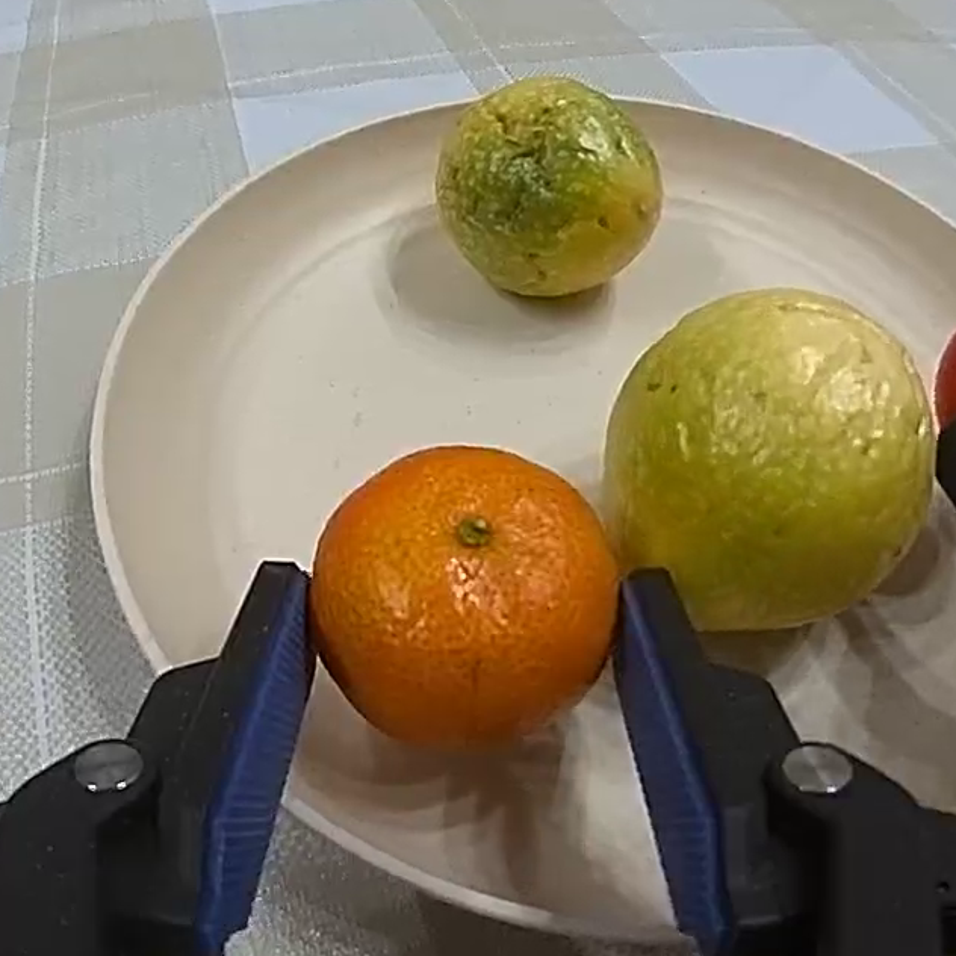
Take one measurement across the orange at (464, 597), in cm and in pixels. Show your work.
Actual size ≈ 4.0 cm
Opposite edges: (464, 446), (464, 746)
Size in pixels = 746 − 446 = 300 px
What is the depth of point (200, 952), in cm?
6.1
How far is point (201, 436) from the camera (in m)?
0.20
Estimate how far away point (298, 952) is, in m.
0.13
